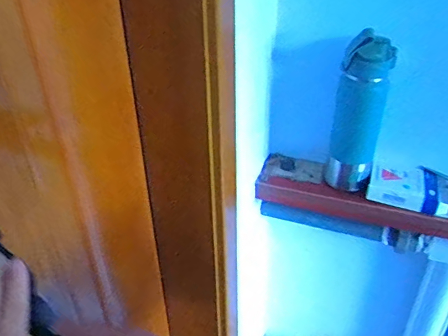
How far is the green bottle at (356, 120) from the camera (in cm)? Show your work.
Edge pixels: (373, 30), (337, 189)
Real span ≈ 28.1 cm
Span in pixels = √((373 - 337)² + (189 - 30)²) = 163 px
Focal length ≈ 440 px
Depth = focal length · real span / span in pixels = 440 · 28.1 / 163 = 75.9 cm
